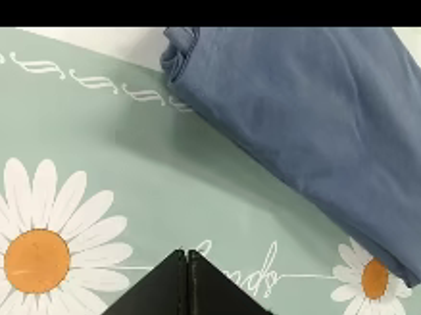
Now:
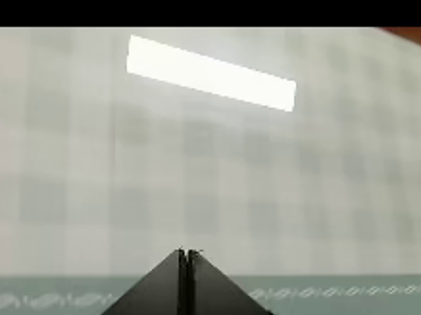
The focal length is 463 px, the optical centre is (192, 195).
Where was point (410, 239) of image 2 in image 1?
out of view
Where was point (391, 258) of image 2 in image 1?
out of view
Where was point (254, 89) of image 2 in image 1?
out of view
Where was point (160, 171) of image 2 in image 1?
out of view
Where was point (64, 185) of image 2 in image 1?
out of view
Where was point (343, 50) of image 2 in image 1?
out of view
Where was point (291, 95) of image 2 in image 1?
out of view
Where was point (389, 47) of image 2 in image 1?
out of view
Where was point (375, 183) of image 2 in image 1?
out of view
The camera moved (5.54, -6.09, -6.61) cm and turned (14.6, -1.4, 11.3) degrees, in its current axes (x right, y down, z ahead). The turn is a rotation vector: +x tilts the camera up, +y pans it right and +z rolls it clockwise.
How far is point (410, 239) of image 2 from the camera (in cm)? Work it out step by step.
Match in image 1: out of view, so can't triangulate
Estimated depth: about 61.7 cm
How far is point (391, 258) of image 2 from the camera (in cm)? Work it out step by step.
Match in image 1: out of view, so can't triangulate
Estimated depth: about 58.6 cm
